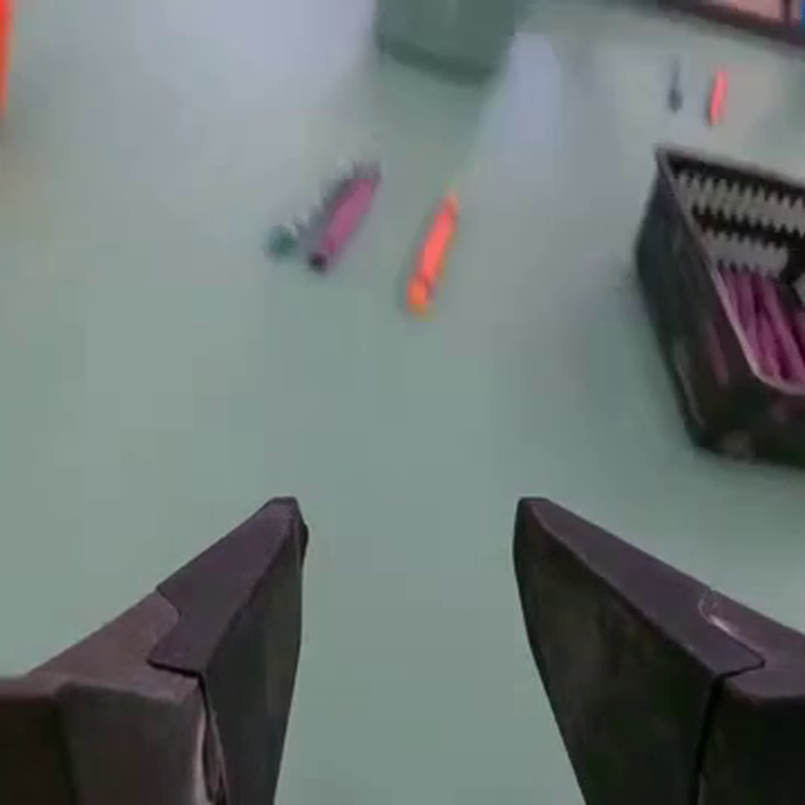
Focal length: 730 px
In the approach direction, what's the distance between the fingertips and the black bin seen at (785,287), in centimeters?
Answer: 27.3cm from the fingertips.
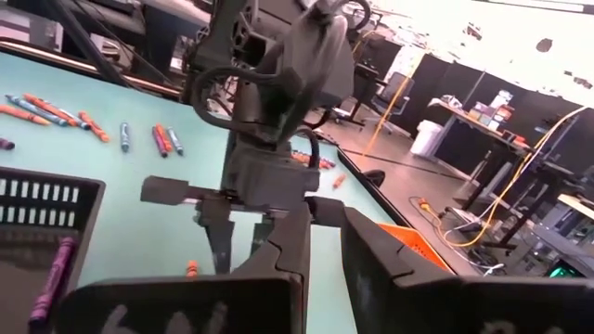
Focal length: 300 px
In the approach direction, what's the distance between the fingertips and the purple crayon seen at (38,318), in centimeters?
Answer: 5.6cm from the fingertips.
